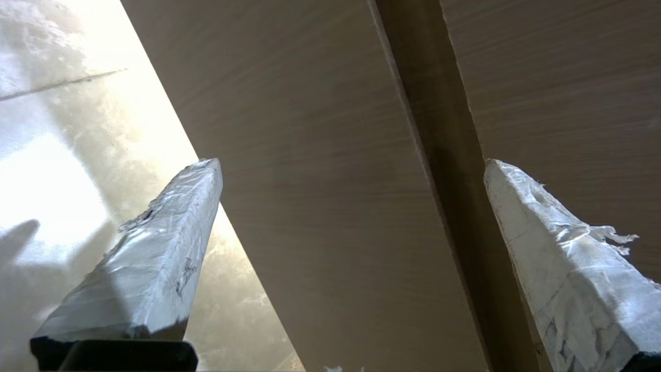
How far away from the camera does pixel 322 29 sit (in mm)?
178

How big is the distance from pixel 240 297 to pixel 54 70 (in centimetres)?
38.5

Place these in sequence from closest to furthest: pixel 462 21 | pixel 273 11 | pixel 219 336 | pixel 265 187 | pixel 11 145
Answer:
1. pixel 462 21
2. pixel 273 11
3. pixel 265 187
4. pixel 11 145
5. pixel 219 336

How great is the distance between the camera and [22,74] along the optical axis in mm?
391

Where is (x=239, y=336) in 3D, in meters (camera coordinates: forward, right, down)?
(0.547, -0.142, 0.236)

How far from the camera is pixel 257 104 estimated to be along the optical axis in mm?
236

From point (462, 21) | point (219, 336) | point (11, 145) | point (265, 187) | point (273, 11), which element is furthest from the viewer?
point (219, 336)

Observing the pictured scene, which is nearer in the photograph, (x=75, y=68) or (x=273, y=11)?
(x=273, y=11)

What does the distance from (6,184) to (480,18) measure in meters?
0.48

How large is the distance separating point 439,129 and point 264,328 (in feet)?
1.68

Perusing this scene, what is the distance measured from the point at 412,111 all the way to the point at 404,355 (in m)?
0.18

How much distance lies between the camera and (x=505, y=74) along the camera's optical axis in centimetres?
13.3

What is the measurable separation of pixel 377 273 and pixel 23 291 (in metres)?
0.40

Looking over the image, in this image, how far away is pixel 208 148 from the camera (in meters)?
0.30

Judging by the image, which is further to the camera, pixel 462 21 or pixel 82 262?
pixel 82 262

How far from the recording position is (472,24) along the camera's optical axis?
0.442ft

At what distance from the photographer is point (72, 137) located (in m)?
0.42

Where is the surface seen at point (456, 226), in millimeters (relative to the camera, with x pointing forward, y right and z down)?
(189, 67, 22)

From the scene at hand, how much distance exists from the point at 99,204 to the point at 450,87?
0.44m

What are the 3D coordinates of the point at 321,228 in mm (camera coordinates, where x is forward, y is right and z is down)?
(254, -7, 31)

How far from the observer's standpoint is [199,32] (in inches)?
9.42

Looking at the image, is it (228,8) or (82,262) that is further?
(82,262)

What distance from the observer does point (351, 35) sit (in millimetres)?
170
